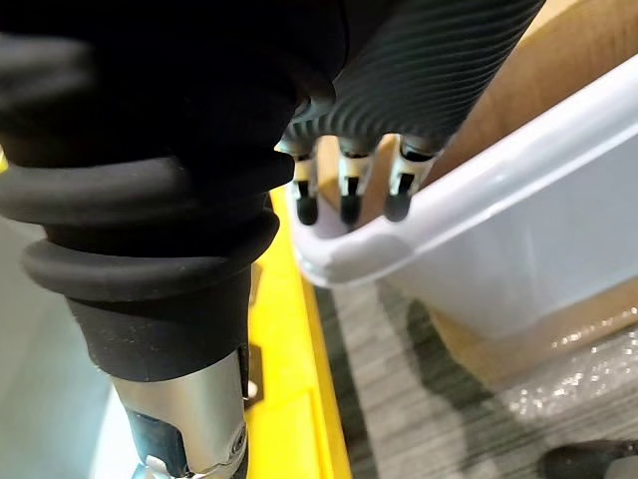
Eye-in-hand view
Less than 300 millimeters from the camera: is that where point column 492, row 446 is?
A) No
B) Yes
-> A)
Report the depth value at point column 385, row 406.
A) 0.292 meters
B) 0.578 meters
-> B)
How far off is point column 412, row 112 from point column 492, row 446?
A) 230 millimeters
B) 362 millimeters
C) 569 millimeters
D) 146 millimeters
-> C)
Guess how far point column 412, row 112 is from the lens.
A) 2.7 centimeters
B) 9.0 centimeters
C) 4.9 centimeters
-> B)
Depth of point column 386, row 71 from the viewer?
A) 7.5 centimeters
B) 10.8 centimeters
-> A)
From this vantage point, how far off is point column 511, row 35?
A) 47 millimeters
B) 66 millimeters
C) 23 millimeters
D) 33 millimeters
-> B)
